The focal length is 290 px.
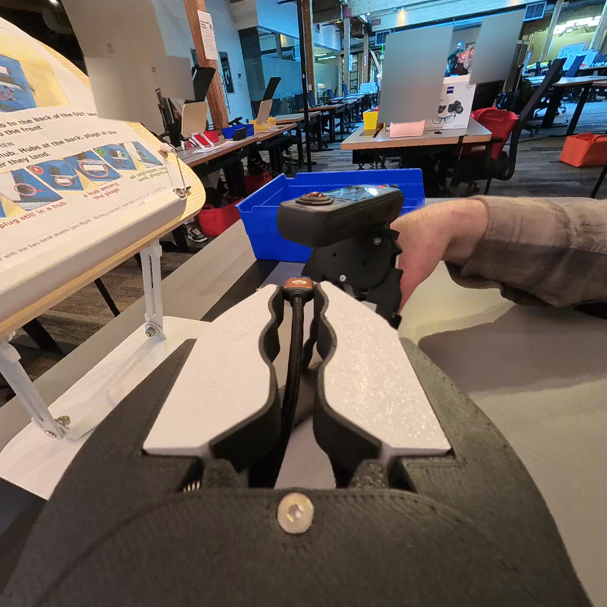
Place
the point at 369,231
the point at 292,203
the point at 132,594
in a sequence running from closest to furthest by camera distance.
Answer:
the point at 132,594
the point at 292,203
the point at 369,231

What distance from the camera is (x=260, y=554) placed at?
4.3cm

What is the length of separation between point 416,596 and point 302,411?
0.774 feet

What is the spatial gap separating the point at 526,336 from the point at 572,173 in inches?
171.43

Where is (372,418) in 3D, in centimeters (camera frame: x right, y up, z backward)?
(1.6, -2.7, -6.8)

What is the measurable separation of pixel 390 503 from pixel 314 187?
651 mm

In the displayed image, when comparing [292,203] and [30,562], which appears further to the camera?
[292,203]

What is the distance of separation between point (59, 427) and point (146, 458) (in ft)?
0.88

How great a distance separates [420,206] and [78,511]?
0.60 m

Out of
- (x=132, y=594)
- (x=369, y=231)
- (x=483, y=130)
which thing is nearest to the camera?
(x=132, y=594)

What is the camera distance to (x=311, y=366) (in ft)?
1.00

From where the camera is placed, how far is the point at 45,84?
0.834 feet

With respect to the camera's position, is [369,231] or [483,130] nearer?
[369,231]

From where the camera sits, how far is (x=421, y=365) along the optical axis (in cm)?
8.4

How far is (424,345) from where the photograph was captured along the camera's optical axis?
32.8 cm

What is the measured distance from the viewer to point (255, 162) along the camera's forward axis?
346.0 cm

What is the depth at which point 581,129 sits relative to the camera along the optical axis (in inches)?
178.13

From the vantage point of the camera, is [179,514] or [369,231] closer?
[179,514]

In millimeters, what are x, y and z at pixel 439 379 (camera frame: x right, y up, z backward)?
(37, -21, -79)

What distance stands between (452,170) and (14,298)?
218.5cm

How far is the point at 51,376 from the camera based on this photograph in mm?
342

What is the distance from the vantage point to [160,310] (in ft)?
1.12

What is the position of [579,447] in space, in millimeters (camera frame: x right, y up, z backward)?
(214, -111, -227)
